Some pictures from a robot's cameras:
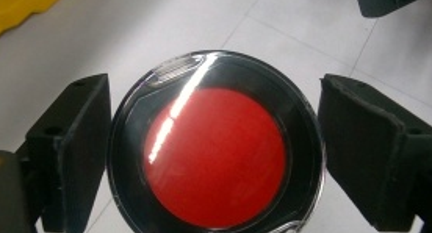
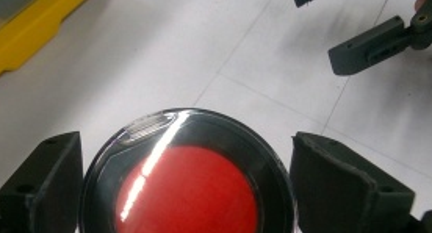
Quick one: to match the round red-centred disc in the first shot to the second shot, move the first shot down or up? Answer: down
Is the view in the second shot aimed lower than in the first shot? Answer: no
